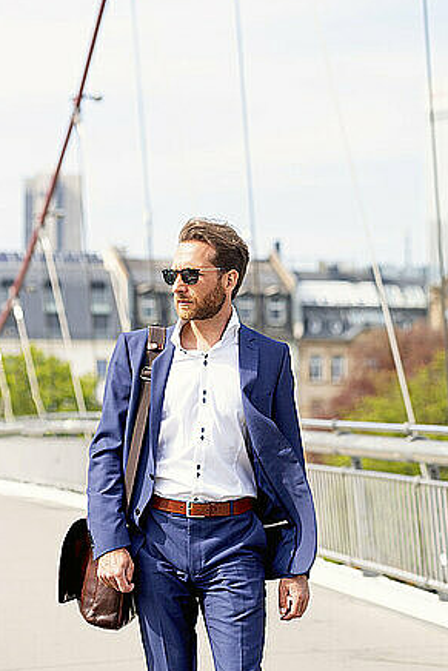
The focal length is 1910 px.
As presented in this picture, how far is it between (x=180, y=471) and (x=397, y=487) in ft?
18.1

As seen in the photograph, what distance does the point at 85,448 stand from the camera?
18.6 m

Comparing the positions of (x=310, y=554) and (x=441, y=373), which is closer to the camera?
(x=310, y=554)

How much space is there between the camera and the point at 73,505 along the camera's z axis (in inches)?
699

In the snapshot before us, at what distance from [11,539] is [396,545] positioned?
4775mm

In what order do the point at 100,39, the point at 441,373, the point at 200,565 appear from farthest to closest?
the point at 441,373, the point at 100,39, the point at 200,565

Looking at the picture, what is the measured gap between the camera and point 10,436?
2505 cm

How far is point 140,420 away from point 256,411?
0.26m

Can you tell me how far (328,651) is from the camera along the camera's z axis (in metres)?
7.63

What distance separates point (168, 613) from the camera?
4216 millimetres

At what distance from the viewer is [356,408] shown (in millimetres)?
75640

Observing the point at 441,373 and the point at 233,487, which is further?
the point at 441,373

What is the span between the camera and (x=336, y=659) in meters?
7.41

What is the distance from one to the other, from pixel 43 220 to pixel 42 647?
23.9 metres

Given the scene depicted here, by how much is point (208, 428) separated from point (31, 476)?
1745 cm

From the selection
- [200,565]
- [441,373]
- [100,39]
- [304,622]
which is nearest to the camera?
[200,565]

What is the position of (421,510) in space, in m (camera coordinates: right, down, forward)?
(0.96, 0.85, 9.29)

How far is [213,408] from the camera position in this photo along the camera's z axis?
431 cm

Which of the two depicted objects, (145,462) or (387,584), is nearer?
(145,462)

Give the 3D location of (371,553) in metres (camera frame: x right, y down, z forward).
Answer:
(0.77, 1.14, 10.05)

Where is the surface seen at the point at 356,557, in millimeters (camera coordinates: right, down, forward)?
(706, 1186, 10231)

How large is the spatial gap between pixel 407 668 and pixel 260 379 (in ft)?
10.0

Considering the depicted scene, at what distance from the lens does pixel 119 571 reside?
4.17 meters
